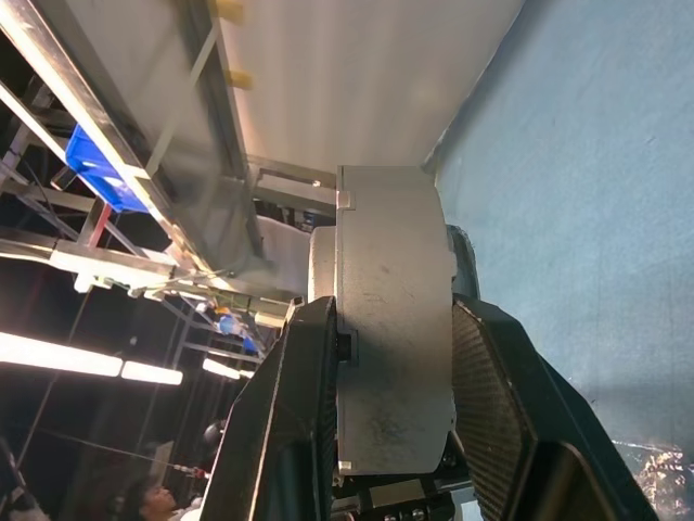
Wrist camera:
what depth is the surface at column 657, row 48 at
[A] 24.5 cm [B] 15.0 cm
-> A
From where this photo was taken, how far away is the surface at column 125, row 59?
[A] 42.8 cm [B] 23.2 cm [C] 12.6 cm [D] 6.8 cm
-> A
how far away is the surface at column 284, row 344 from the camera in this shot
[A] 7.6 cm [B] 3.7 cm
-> A
